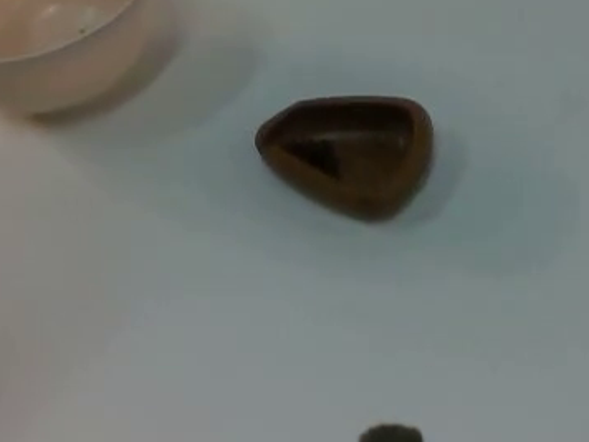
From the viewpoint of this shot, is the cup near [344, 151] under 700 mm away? yes
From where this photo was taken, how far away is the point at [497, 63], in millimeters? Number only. 577
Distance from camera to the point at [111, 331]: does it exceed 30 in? no
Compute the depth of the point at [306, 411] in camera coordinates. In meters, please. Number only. 0.446
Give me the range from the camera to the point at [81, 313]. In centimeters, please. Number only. 50.3
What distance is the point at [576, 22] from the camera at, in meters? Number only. 0.591
